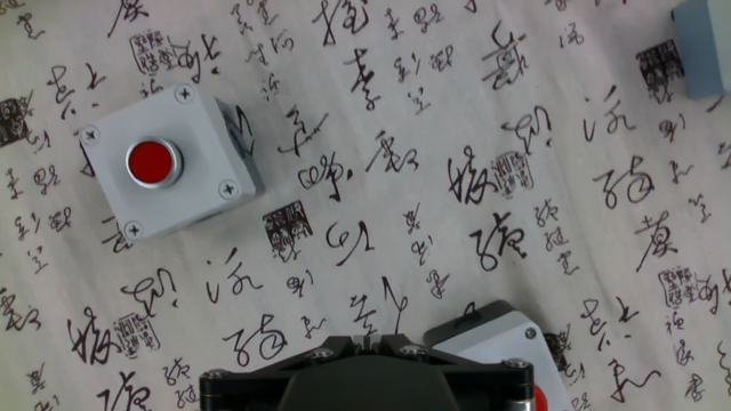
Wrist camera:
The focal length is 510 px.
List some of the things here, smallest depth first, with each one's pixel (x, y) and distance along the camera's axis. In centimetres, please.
white box with red button: [173, 159], 28.9 cm
white box with red button: [496, 332], 33.1 cm
blue-gray box: [704, 32], 35.5 cm

